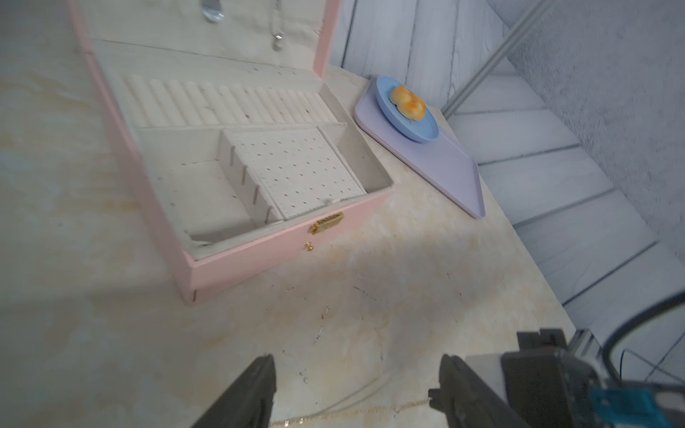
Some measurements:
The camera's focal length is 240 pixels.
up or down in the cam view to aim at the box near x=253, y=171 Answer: Up
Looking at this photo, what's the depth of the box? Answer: 201 mm
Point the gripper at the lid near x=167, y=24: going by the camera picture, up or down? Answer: Up
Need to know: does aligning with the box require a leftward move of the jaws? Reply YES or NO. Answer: YES
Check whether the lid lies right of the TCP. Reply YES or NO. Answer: NO
